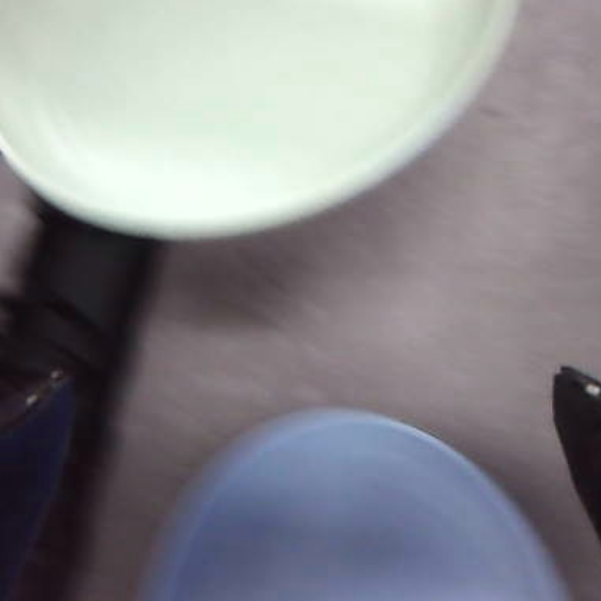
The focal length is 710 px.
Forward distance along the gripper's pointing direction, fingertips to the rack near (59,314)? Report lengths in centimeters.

Roughly 28.2 centimeters.

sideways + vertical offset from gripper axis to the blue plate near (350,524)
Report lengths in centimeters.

The alignment correction needed for the blue plate near (350,524) in the end effector's frame is 1.8 centimeters to the right and 17.6 centimeters down.

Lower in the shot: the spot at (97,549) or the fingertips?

In the shot, the spot at (97,549) appears lower than the fingertips.

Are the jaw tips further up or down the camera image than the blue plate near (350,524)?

The jaw tips are further up in the camera image.

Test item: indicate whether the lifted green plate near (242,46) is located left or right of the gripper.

The lifted green plate near (242,46)? left.

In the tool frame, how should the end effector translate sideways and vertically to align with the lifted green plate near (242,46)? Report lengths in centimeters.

Move the gripper 3.3 centimeters to the left and 4.5 centimeters up.

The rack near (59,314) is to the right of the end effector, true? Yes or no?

no

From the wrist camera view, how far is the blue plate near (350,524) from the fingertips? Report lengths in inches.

It measures 9.6 inches.

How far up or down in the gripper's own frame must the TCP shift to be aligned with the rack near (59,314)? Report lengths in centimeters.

The up/down offset of the rack near (59,314) from the tool axis, in the tool frame, is 11.8 centimeters down.

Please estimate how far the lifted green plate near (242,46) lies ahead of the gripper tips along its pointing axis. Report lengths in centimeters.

22.1 centimeters more.

